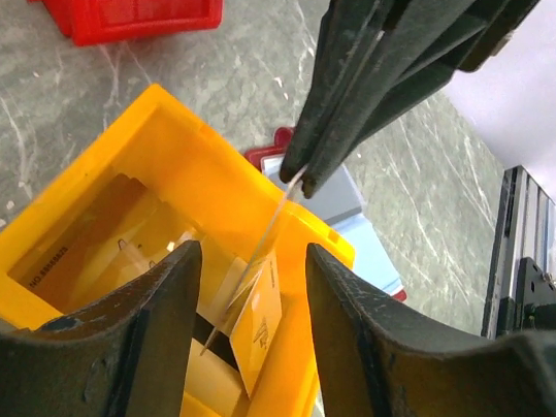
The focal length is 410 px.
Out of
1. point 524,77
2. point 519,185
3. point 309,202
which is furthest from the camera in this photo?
point 519,185

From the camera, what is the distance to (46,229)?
141 mm

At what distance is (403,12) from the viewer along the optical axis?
0.331 ft

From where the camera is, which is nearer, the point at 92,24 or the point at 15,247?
the point at 15,247

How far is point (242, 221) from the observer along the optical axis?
0.758 feet

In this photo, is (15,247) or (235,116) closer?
(15,247)

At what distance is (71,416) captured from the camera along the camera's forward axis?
5.2cm

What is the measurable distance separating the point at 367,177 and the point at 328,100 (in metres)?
0.30

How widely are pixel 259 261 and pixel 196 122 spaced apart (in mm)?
75

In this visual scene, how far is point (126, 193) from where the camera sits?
227 millimetres

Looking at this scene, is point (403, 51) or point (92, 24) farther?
point (92, 24)

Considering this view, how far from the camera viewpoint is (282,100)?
14.41 inches

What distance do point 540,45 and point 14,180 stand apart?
616 millimetres

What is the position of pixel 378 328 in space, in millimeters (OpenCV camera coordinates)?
(18, 22, 75)

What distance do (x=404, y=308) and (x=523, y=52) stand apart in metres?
0.60

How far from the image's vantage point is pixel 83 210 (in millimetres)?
201

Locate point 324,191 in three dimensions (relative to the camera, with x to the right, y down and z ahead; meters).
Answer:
(0.037, -0.014, 0.332)

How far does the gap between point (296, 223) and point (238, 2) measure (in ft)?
0.88

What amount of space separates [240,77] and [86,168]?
0.22m

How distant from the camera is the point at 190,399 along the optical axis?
14.7 cm

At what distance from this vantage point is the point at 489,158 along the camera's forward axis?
0.60 metres

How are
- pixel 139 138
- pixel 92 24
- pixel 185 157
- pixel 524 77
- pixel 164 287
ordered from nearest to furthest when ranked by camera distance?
pixel 164 287 → pixel 139 138 → pixel 185 157 → pixel 92 24 → pixel 524 77

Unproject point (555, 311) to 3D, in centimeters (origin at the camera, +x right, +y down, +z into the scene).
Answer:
(29.4, 10.9, 44.2)
